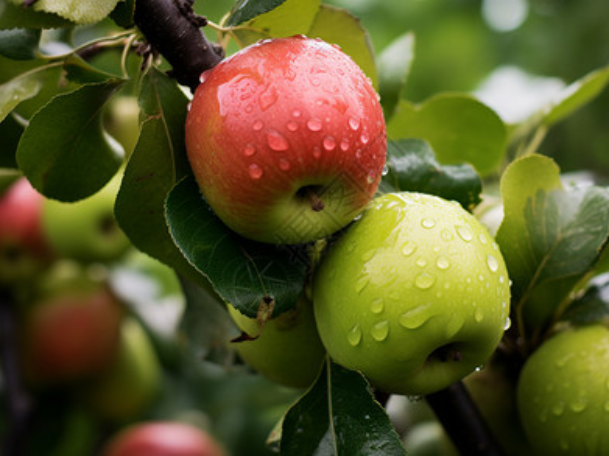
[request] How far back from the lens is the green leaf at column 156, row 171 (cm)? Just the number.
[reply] 43.3
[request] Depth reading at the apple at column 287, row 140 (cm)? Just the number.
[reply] 39.2
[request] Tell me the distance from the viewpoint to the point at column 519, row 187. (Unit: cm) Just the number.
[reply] 46.0
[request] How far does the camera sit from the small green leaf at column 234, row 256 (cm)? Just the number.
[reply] 41.4
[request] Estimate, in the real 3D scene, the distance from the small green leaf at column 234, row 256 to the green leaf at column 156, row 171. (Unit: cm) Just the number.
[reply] 4.8
